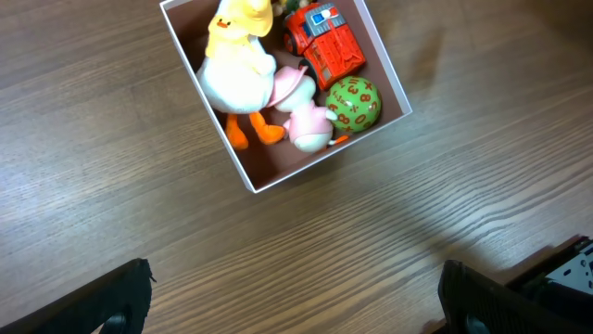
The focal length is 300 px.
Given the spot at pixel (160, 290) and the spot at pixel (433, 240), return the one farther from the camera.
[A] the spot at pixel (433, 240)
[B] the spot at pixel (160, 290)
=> [A]
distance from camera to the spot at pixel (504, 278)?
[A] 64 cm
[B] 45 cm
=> [B]
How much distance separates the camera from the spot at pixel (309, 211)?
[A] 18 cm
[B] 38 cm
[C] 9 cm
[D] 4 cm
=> [B]
